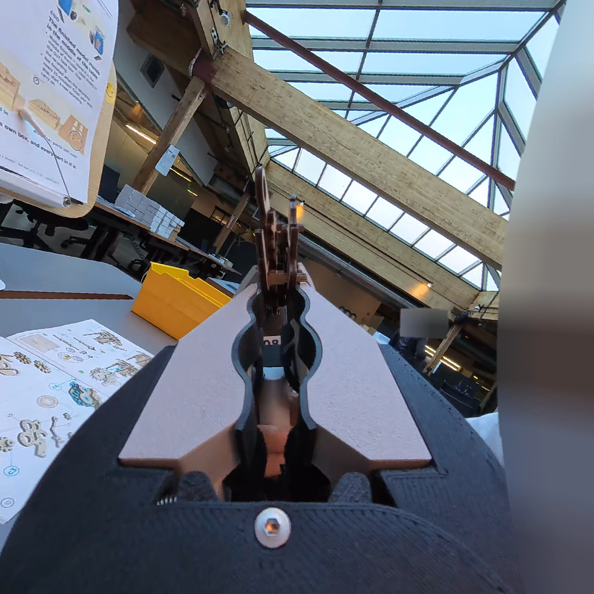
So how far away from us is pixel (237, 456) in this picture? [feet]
Approx. 0.2ft.
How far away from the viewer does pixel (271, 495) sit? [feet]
Approx. 0.6ft.
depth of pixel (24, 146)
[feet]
Approx. 1.1ft.
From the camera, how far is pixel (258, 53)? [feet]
Approx. 16.9ft.
